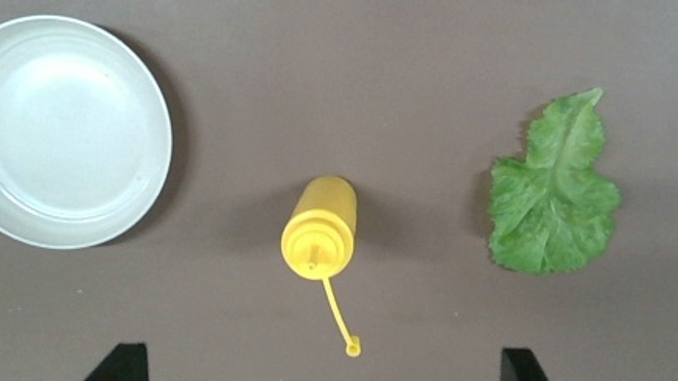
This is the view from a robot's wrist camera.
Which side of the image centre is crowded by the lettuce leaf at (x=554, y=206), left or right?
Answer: right
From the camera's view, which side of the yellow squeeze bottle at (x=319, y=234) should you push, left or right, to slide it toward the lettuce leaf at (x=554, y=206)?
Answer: left
